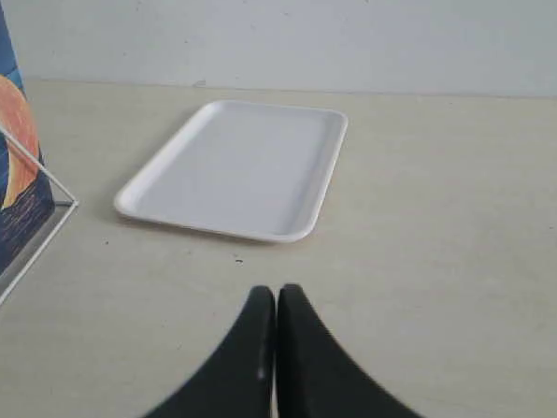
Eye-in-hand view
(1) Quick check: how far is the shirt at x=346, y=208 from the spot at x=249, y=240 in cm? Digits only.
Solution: can't see any shirt
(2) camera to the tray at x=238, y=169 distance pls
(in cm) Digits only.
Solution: 49.5
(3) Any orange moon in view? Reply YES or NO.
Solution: YES
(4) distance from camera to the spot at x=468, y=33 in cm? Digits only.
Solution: 58.5
